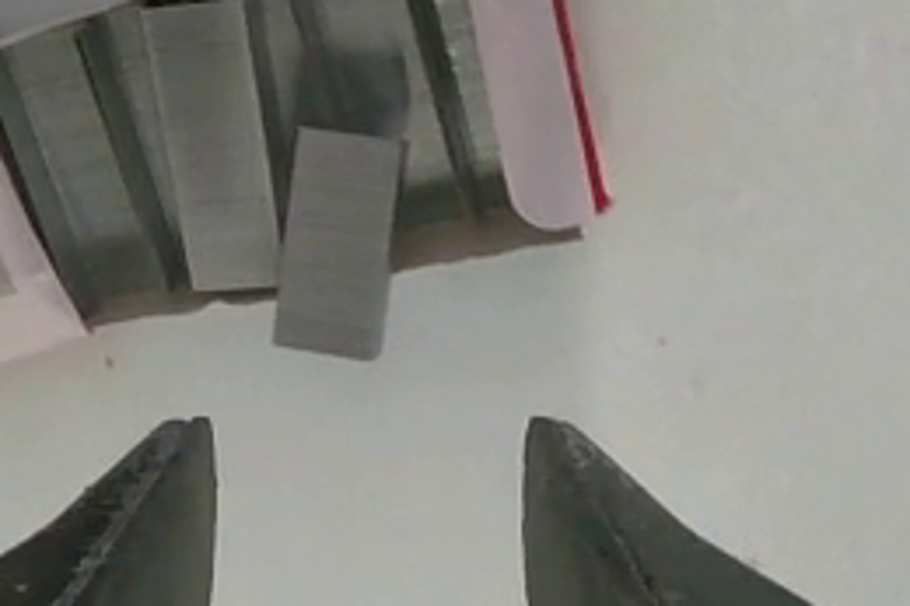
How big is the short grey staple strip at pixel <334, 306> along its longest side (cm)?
2.7 centimetres
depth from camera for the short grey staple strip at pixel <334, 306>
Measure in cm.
16.6 centimetres
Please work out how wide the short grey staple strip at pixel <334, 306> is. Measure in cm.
1.3 centimetres
